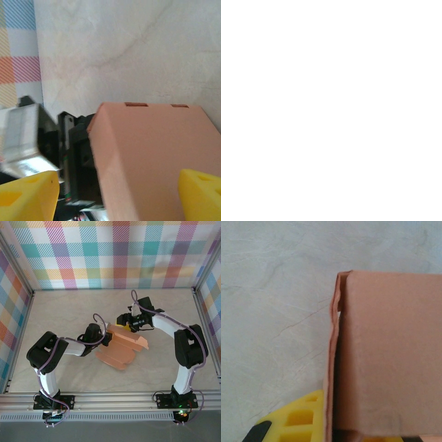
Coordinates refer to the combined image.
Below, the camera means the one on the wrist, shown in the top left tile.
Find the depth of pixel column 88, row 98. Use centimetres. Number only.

35.6

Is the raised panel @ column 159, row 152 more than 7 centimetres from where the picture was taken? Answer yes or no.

Yes

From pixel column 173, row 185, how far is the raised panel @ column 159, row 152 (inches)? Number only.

0.8

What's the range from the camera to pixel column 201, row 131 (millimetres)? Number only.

144

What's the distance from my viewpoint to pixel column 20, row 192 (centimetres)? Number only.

7.1

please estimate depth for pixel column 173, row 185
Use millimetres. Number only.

102

